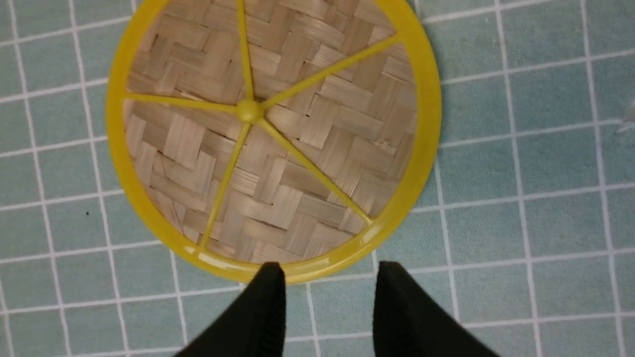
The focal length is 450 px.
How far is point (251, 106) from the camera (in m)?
0.273
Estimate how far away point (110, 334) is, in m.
0.314
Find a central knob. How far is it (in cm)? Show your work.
Position in the image: (250, 113)
Edges: (237, 110), (263, 112)
Apparent span = √((263 − 237)² + (112 − 110)²) = 26 px
True span ≈ 1.6 cm
Distance = focal length × true span / apparent span = 450 × 1.6 / 26 = 27.7 cm
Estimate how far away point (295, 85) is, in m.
0.274
